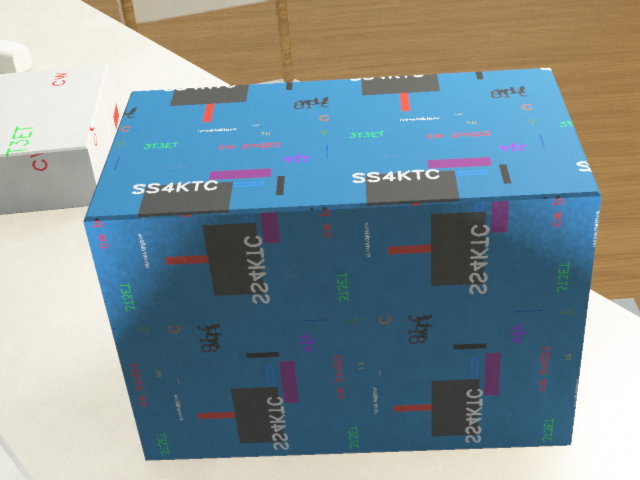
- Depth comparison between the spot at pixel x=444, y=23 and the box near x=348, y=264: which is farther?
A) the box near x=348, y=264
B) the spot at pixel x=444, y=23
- B) the spot at pixel x=444, y=23
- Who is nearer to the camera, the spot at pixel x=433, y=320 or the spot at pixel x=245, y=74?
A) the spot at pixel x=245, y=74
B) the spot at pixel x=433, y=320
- B) the spot at pixel x=433, y=320
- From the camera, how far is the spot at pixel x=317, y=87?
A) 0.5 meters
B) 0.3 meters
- B) 0.3 meters
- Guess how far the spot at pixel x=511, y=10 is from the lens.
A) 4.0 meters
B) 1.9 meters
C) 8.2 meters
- A) 4.0 meters
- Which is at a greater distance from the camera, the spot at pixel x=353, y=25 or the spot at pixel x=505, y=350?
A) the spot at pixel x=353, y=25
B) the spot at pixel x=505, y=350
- A) the spot at pixel x=353, y=25
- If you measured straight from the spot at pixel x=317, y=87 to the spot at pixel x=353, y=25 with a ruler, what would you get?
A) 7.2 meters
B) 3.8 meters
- B) 3.8 meters
